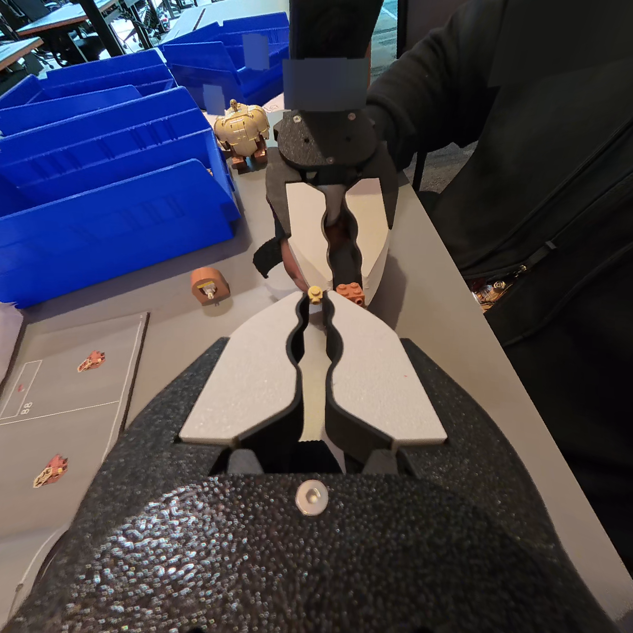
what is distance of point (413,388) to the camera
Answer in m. about 0.076 metres
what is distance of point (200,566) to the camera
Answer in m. about 0.041 metres
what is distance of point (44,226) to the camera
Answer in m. about 0.245 metres
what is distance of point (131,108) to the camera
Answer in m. about 0.351 metres
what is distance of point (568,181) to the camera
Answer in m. about 0.205 metres
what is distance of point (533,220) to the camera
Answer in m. about 0.236 metres
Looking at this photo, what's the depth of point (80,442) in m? about 0.216 metres
